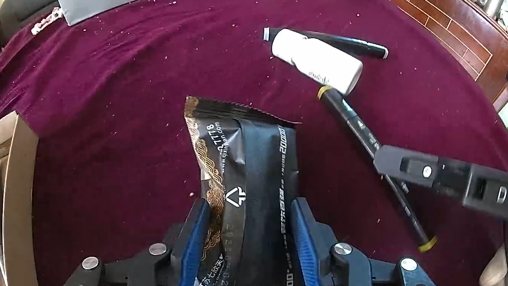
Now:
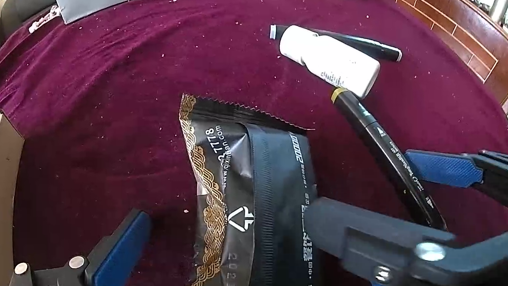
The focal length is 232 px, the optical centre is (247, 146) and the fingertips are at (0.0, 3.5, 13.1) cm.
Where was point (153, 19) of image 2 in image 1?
[154, 22]
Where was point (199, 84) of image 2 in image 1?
[200, 84]
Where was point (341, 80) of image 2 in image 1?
[327, 79]
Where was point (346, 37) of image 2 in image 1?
[335, 37]
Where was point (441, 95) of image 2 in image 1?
[426, 90]
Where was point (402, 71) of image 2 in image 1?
[389, 68]
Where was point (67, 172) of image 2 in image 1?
[82, 166]
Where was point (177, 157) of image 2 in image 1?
[183, 149]
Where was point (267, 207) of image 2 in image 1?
[256, 187]
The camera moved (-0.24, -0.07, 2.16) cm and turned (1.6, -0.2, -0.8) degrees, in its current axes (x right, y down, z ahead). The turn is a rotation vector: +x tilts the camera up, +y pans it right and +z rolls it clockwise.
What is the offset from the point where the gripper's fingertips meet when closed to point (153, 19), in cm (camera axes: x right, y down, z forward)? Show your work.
In image 1: (154, 22)
Lens distortion: large, but it has little effect on this depth
With the camera's turn undone = (154, 22) rotated by (-1.6, 0.2, 0.8) degrees = (158, 29)
Shift in y = 29 - 19 = 10 px
Pixels from centre = 29 - 146 = -117 px
Depth = (focal length · move down - pixels from centre · move ahead) / shift = (232 · (-0.07) - (-117) · 2.16) / 10 = (-16.24 - (-252.72)) / 10 = 236.48 / 10 = 23.6 cm
Right of the camera ≈ -11.6 cm
Down from the camera ≈ -15.6 cm
Offset = (right, down, depth) - fingertips = (-11.6, -15.6, 23.6) - (0.0, 3.5, 13.1) = (-11.6, -19.1, 10.5) cm
Between the fingers? no
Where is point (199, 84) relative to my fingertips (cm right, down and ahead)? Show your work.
In image 1: (200, 84)
Lens distortion: small
With the camera's turn undone = (200, 84) rotated by (-1.6, 0.2, 0.8) degrees = (202, 90)
Shift in y = 90 - 84 = 6 px, too small to triangulate
Depth ≈ 16.3 cm
Right of the camera ≈ -3.6 cm
Down from the camera ≈ -4.6 cm
Offset = (right, down, depth) - fingertips = (-3.6, -4.6, 16.3) - (0.0, 3.5, 13.1) = (-3.6, -8.1, 3.2) cm
Between the fingers? no
